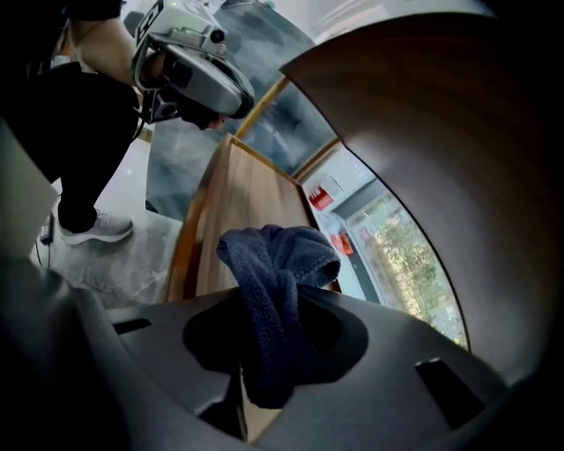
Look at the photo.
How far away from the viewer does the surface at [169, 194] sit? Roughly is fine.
About 17 in.
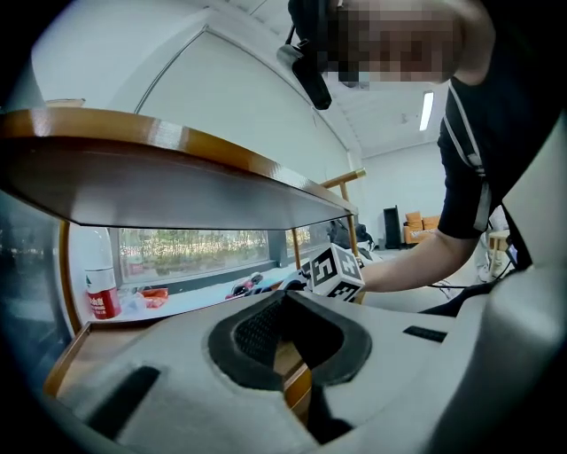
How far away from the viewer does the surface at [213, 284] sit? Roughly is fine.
About 24 in.
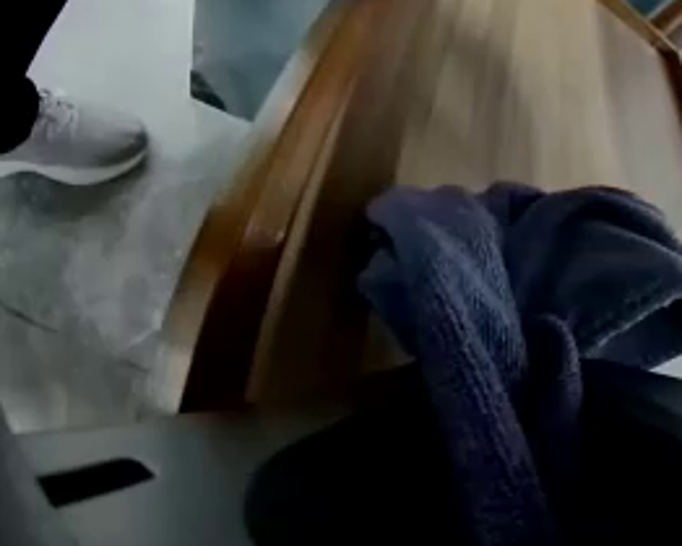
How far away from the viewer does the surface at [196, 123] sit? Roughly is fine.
About 24 in.
